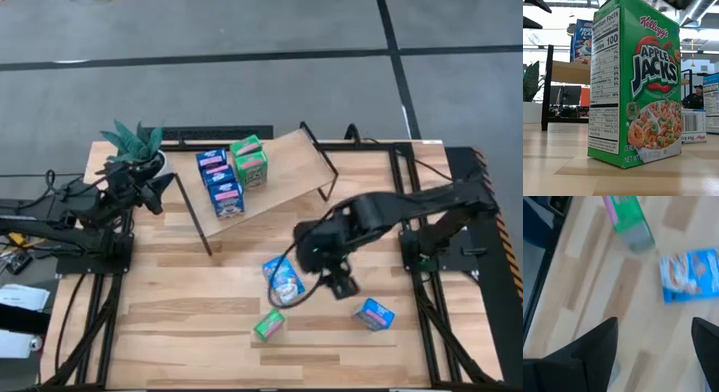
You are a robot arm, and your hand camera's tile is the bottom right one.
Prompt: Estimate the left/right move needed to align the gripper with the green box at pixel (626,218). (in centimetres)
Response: left by 2.5 cm

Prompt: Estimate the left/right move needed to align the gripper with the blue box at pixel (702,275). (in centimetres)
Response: right by 8.6 cm

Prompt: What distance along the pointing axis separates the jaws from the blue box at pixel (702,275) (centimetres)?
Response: 16.4 cm

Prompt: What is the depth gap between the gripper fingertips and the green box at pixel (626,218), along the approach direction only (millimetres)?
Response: 126 mm

